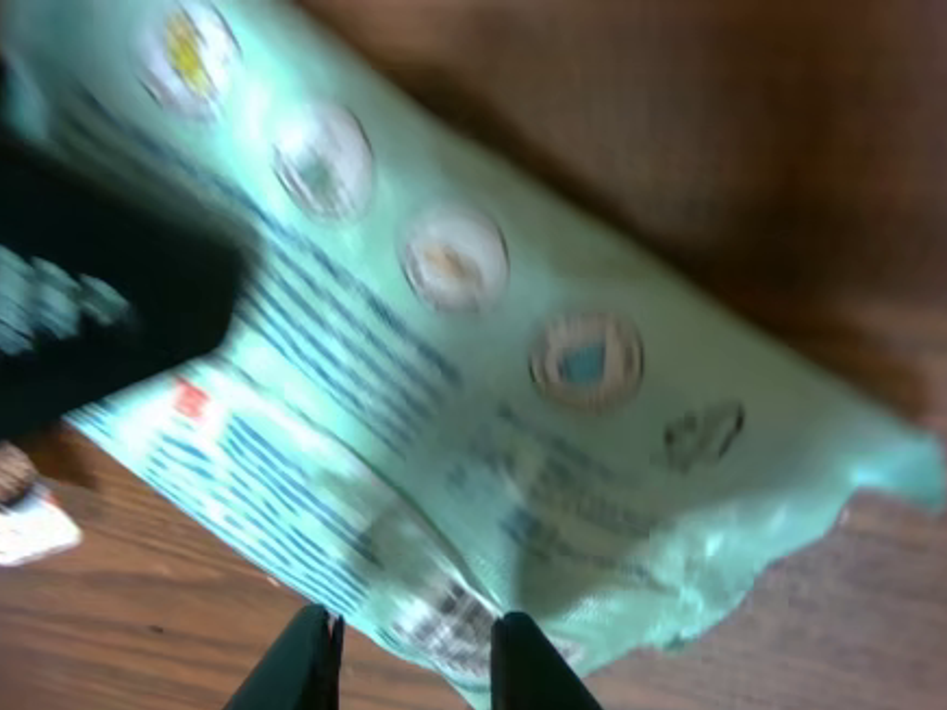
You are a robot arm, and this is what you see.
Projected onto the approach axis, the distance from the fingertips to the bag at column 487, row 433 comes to 15 mm.
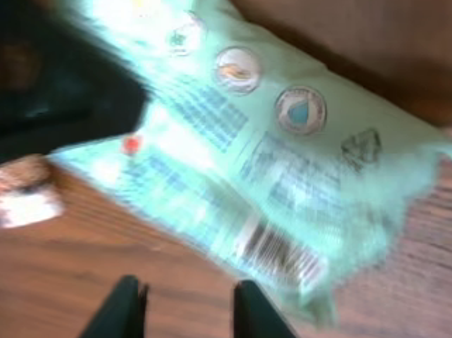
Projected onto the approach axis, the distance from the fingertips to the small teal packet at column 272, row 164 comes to 38 mm.
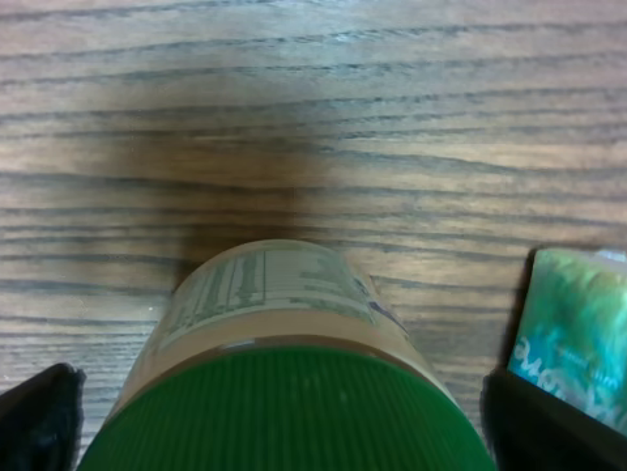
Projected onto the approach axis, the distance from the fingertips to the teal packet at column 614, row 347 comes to 5 mm.
